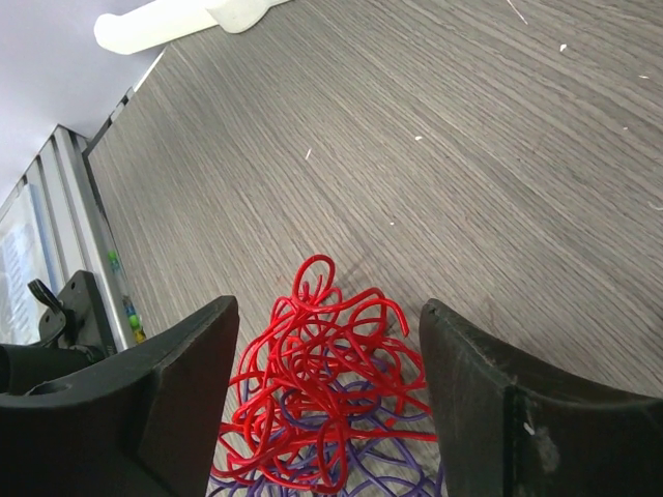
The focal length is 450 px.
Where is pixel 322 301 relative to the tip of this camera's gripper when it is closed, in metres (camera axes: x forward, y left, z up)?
(0.079, 0.002, -0.007)

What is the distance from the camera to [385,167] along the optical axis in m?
0.232

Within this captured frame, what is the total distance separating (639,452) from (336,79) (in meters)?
0.256

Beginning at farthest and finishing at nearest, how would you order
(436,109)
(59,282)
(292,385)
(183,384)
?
(59,282) > (436,109) > (292,385) > (183,384)

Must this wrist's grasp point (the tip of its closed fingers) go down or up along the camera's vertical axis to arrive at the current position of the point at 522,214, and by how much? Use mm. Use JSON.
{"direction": "up", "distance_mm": 34}

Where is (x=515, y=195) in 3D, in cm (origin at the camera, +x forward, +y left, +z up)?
(19.0, -7.8, 2.3)

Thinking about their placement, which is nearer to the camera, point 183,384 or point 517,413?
point 517,413

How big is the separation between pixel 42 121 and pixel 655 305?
55.1 cm

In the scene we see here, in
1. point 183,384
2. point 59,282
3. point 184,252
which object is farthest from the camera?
point 59,282

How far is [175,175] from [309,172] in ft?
0.428

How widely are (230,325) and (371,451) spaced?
0.096m

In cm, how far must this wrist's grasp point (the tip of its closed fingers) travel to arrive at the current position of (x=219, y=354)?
3.8

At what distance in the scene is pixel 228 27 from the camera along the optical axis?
338 millimetres

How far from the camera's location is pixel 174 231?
32.0cm

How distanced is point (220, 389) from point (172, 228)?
0.219 meters

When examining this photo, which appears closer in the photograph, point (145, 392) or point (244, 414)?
point (145, 392)

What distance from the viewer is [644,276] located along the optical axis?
0.513ft

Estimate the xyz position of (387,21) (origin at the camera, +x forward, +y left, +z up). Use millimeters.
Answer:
(258, -33, 131)

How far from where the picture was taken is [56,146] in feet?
1.592

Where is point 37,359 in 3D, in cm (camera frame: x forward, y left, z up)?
(27.1, 17.9, -6.8)

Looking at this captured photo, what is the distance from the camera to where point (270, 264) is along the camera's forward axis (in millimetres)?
259

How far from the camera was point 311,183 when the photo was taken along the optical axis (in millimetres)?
258

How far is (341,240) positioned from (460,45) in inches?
4.57

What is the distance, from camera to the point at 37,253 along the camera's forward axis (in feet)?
1.391

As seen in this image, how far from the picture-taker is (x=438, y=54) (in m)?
0.232

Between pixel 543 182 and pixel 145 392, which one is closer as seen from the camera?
pixel 145 392

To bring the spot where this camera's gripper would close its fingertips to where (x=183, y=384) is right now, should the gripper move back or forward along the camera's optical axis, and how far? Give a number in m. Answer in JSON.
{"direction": "back", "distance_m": 0.051}
